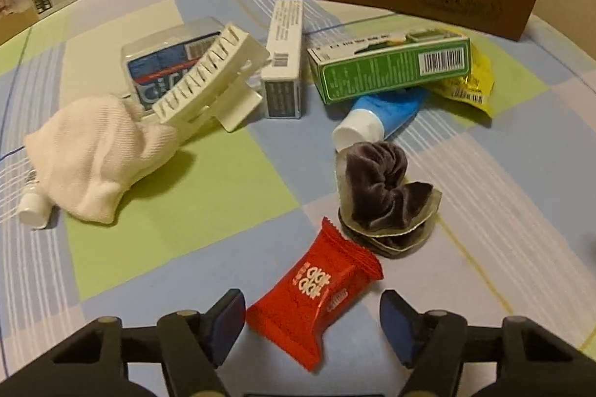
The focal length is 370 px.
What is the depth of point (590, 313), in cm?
18.3
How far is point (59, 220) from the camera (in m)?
0.209
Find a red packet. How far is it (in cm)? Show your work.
Position in the image: (326, 280)
Opposite edges: (276, 344), (354, 243)
Span in the image = sqrt((354 - 276)^2 + (344 - 243)^2) = 128 px
Actual span: about 6.3 cm
Distance = focal length * actual span / span in the image = 370 * 6.3 / 128 = 18.2 cm
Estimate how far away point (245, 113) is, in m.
0.252
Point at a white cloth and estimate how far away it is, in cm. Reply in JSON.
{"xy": [93, 149], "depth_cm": 19.0}
